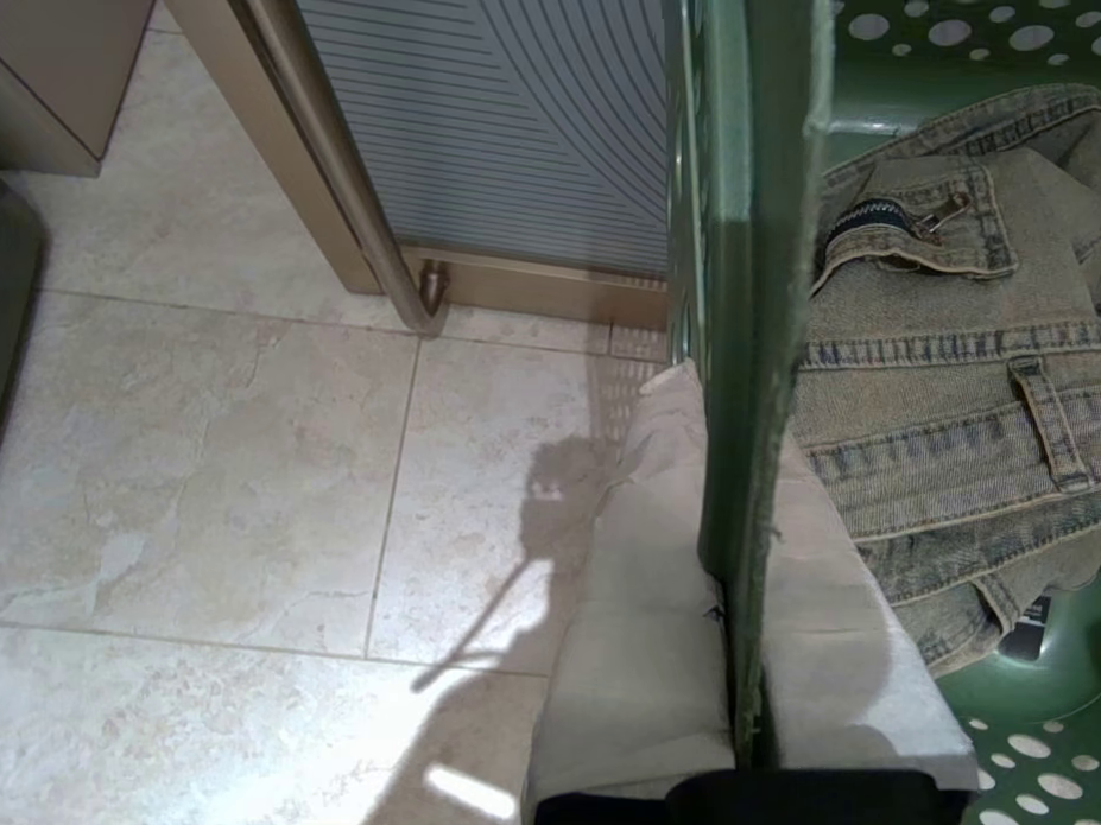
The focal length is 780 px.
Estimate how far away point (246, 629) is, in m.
0.743
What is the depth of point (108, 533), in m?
0.744
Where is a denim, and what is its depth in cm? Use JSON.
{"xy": [981, 393], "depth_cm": 30.7}
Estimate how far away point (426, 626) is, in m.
0.763
